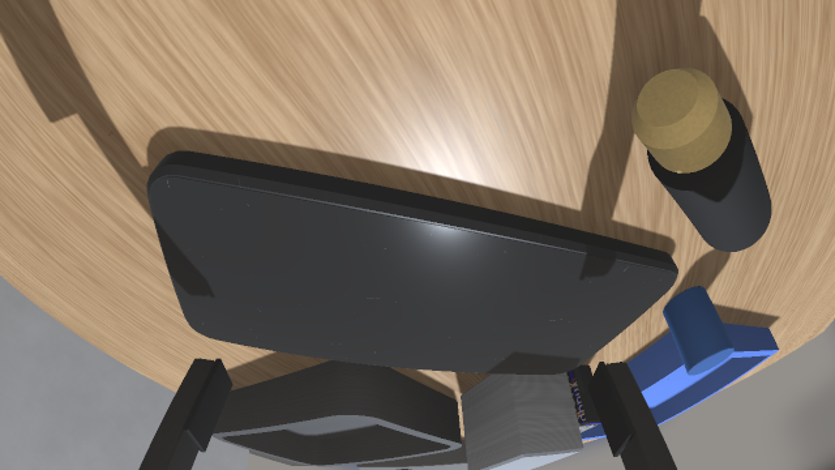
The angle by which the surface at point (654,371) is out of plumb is 0°.
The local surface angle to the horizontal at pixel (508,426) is 90°.
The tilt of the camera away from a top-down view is 46°.
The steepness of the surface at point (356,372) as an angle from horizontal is 90°.
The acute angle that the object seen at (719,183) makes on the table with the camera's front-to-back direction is 52°.
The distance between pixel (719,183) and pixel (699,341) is 8.7 cm.
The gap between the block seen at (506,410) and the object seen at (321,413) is 0.6 cm.
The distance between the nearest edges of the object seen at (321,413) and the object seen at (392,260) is 1.0 cm.
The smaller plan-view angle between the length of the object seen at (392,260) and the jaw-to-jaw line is 17°.
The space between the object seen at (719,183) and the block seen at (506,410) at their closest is 9.2 cm.
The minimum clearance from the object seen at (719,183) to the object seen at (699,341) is 4.8 cm.
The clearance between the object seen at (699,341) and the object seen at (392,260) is 2.1 cm.
